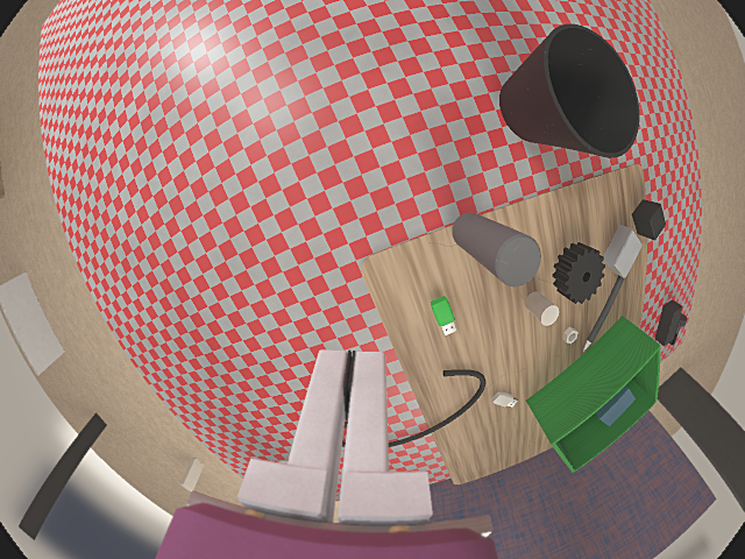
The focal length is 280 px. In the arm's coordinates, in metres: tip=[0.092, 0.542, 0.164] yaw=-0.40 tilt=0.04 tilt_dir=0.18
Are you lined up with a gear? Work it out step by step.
Gear: pixel (574, 271)
Spot straight below the gripper: (358, 282)
Offset right in the picture: about 0.194 m
Offset up in the picture: about 0.021 m
Picture right, in the arm's axes = (cos(yaw), sin(yaw)) = (cos(-0.40), sin(-0.40)) = (0.921, -0.389)
Picture up, in the arm's axes = (-sin(yaw), cos(yaw)) = (0.389, 0.921)
Move = offset right * picture right + offset up * picture up = 0.194 * (0.921, -0.389) + 0.021 * (0.389, 0.921) = (0.187, -0.056) m
New position = tip + move = (0.092, 0.542) + (0.187, -0.056) = (0.279, 0.486) m
Distance to move = sqrt(0.187^2 + (-0.056)^2) = 0.195 m
Lined up (within 0.02 m)? 0.195 >= 0.02, so no
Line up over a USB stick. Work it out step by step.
USB stick: pixel (504, 398)
Spot straight below the gripper: (358, 282)
Offset right in the picture: about 0.167 m
Offset up in the picture: about -0.141 m
Picture right, in the arm's axes = (cos(yaw), sin(yaw)) = (cos(-0.40), sin(-0.40)) = (0.921, -0.389)
Picture up, in the arm's axes = (-sin(yaw), cos(yaw)) = (0.389, 0.921)
Move = offset right * picture right + offset up * picture up = 0.167 * (0.921, -0.389) + (-0.141) * (0.389, 0.921) = (0.099, -0.195) m
New position = tip + move = (0.092, 0.542) + (0.099, -0.195) = (0.191, 0.347) m
Distance to move = sqrt(0.099^2 + (-0.195)^2) = 0.219 m
Lined up to begin with (within 0.02 m)? 0.219 >= 0.02, so no
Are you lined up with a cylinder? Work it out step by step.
Cylinder: pixel (498, 248)
Spot straight below the gripper: (358, 282)
Offset right in the picture: about 0.075 m
Offset up in the picture: about 0.053 m
Picture right, in the arm's axes = (cos(yaw), sin(yaw)) = (cos(-0.40), sin(-0.40)) = (0.921, -0.389)
Picture up, in the arm's axes = (-sin(yaw), cos(yaw)) = (0.389, 0.921)
Move = offset right * picture right + offset up * picture up = 0.075 * (0.921, -0.389) + 0.053 * (0.389, 0.921) = (0.090, 0.020) m
New position = tip + move = (0.092, 0.542) + (0.090, 0.020) = (0.182, 0.562) m
Distance to move = sqrt(0.090^2 + 0.020^2) = 0.092 m
Lined up (within 0.02 m)? 0.092 >= 0.02, so no
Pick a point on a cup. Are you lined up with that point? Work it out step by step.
Cup: pixel (575, 94)
Spot straight below the gripper: (358, 282)
Offset right in the picture: about 0.172 m
Offset up in the picture: about 0.175 m
Picture right, in the arm's axes = (cos(yaw), sin(yaw)) = (cos(-0.40), sin(-0.40)) = (0.921, -0.389)
Picture up, in the arm's axes = (-sin(yaw), cos(yaw)) = (0.389, 0.921)
Move = offset right * picture right + offset up * picture up = 0.172 * (0.921, -0.389) + 0.175 * (0.389, 0.921) = (0.226, 0.094) m
New position = tip + move = (0.092, 0.542) + (0.226, 0.094) = (0.318, 0.636) m
Distance to move = sqrt(0.226^2 + 0.094^2) = 0.245 m
Lined up (within 0.02 m)? 0.245 >= 0.02, so no
